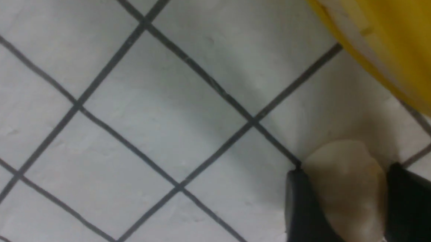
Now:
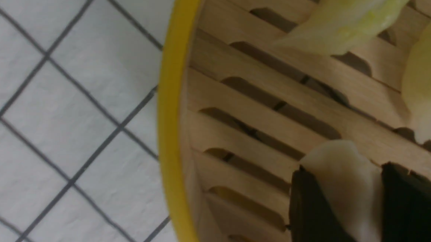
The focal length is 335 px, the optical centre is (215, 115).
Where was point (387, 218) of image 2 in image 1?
on the gripper
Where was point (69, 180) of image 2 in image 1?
out of view
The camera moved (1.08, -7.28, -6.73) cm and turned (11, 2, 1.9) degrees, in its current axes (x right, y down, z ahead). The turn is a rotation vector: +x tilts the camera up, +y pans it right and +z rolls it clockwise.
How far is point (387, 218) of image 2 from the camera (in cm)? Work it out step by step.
In image 1: it moves with the camera, so can't triangulate
Estimated depth: about 10.0 cm
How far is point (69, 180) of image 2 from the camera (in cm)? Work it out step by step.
In image 1: out of view, so can't triangulate
Estimated depth: about 17.4 cm
